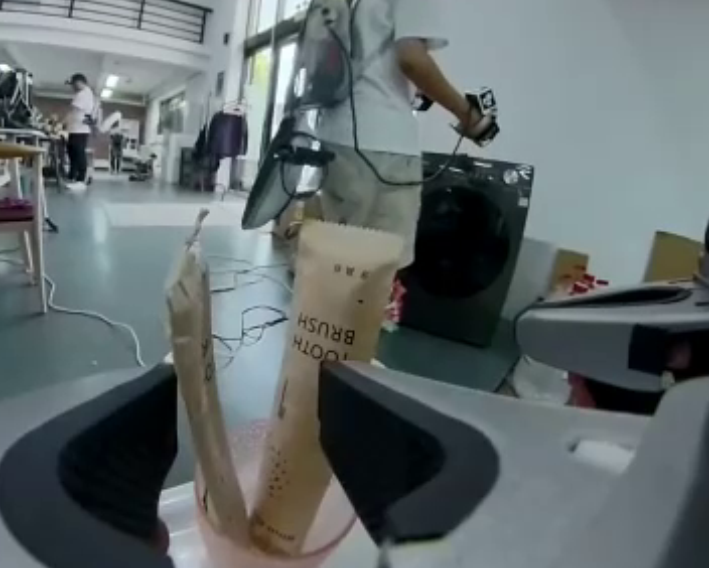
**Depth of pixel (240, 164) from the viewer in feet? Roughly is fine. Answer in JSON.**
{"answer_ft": 14}

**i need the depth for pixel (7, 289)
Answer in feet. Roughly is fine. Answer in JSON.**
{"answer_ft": 3}

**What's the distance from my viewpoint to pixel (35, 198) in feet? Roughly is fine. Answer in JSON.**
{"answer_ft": 2}

